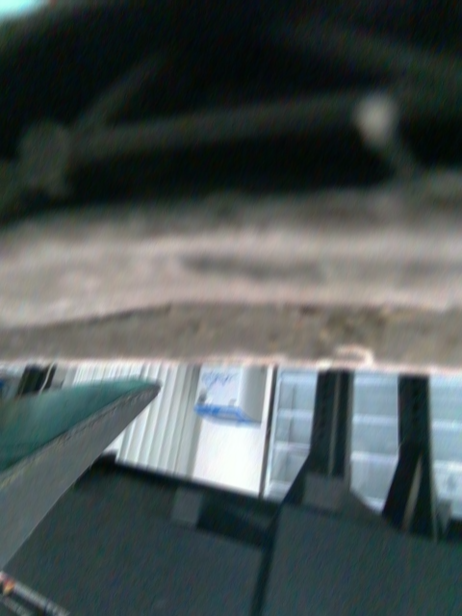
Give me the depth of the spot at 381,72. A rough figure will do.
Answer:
3 inches.
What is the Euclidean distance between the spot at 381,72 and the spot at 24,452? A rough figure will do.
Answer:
4 inches.
